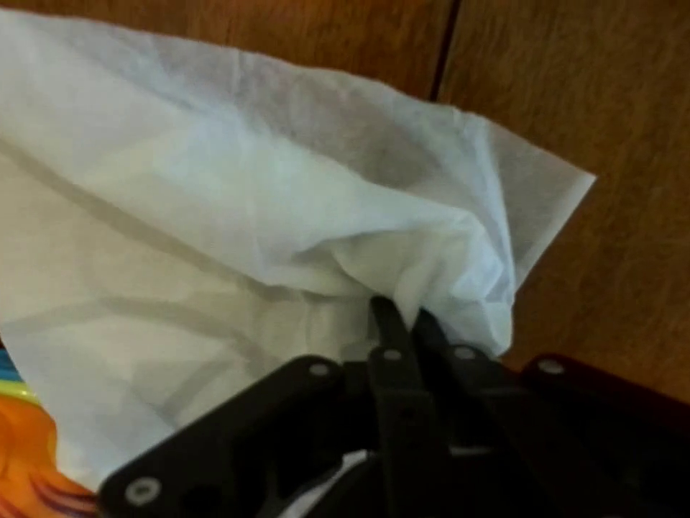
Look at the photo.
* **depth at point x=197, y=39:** 14.5 cm
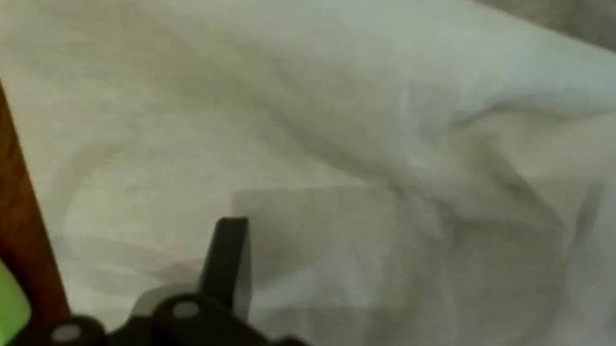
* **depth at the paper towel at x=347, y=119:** 15.1 cm
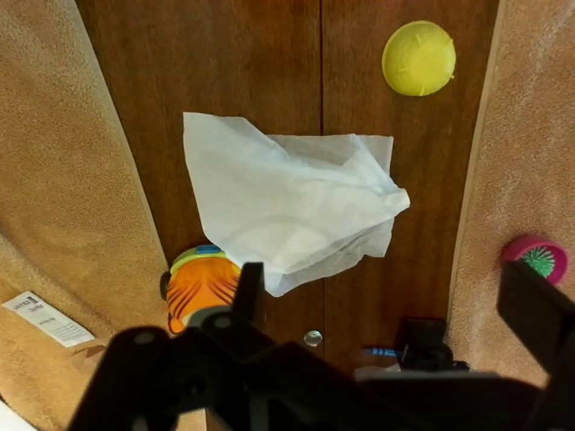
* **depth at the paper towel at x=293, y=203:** 41.4 cm
